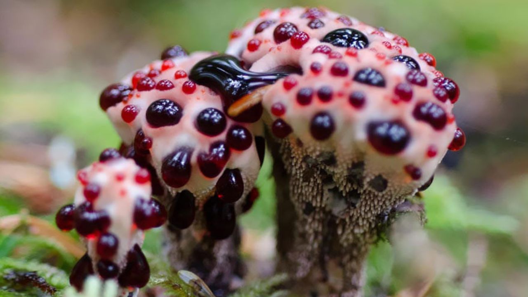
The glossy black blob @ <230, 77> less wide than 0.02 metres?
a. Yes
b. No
a. Yes
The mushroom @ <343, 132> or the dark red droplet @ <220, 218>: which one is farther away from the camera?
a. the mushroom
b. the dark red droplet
b. the dark red droplet
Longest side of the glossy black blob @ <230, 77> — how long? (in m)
0.017 metres
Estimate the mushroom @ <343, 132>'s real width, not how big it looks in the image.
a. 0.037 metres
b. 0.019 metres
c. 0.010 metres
a. 0.037 metres
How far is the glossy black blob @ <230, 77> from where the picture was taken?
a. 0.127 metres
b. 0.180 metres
a. 0.127 metres
